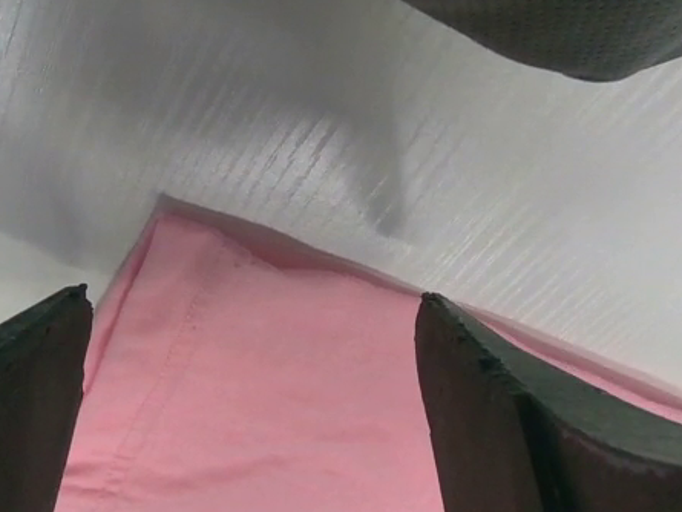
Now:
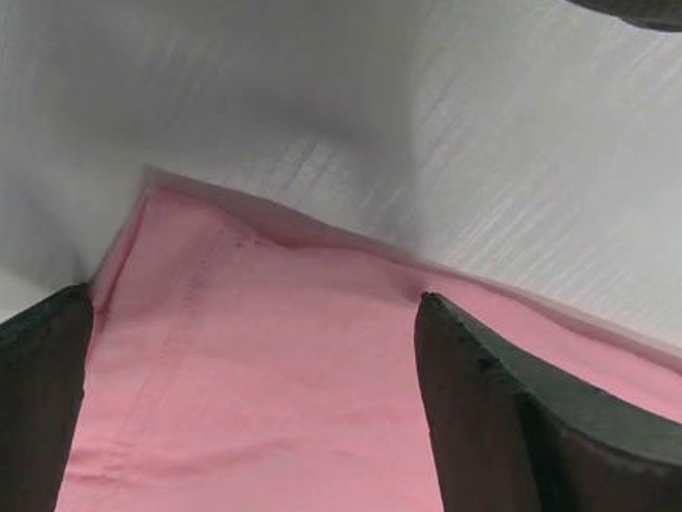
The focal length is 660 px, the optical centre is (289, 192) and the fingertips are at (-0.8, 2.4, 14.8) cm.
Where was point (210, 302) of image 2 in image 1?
[210, 319]
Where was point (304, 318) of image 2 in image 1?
[295, 335]
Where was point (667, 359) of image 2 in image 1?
[631, 383]
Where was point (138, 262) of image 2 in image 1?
[145, 281]
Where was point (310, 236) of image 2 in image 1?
[301, 260]
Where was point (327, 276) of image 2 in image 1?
[317, 297]
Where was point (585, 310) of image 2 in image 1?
[553, 334]
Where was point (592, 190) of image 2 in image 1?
[553, 220]
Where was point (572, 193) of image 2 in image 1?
[536, 223]
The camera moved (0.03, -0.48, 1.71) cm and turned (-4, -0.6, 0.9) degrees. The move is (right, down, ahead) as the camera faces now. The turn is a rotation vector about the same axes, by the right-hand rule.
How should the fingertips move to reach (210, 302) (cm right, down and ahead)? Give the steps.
In image 1: (210, 319)
Lens distortion: small
Corrected for the turn = (210, 319) rotated by (4, 0.6, -0.9) degrees = (219, 273)
Shift in y = 273 − 302 = -29 px
Pixels from centre = 273 − 192 = 81 px
Depth = (focal length × move down − pixels from centre × move ahead) ÷ shift = (660 × (-0.48) − 81 × 1.71) ÷ (-29) = (-316.8 − 138.51) ÷ (-29) = -455.31 ÷ (-29) = 15.7 cm
Right of the camera = (x − centre x) × depth ÷ focal length = (210 − 289) × 15.7 ÷ 660 = -1.9 cm
Down from the camera = (y − centre y) × depth ÷ focal length = (302 − 192) × 15.7 ÷ 660 = 2.6 cm
From the fingertips = (right, down, depth) − fingertips = (-1.9, 2.6, 15.7) − (-0.8, 2.4, 14.8) = (-1.1, 0.2, 0.9) cm
Is that point where the fingertips would close? yes
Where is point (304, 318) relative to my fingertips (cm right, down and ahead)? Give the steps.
In image 1: (295, 335)
Lens distortion: small
Corrected for the turn = (295, 335) rotated by (4, 0.6, -0.9) degrees = (304, 287)
Shift in y = 287 − 318 = -31 px
Pixels from centre = 287 − 192 = 95 px
Depth = (focal length × move down − pixels from centre × move ahead) ÷ shift = (660 × (-0.48) − 95 × 1.71) ÷ (-31) = (-316.8 − 162.45) ÷ (-31) = -479.25 ÷ (-31) = 15.5 cm
Right of the camera = (x − centre x) × depth ÷ focal length = (304 − 289) × 15.5 ÷ 660 = 0.4 cm
Down from the camera = (y − centre y) × depth ÷ focal length = (318 − 192) × 15.5 ÷ 660 = 3.0 cm
From the fingertips = (right, down, depth) − fingertips = (0.4, 3.0, 15.5) − (-0.8, 2.4, 14.8) = (1.2, 0.6, 0.7) cm
Is that point where the fingertips would close? yes
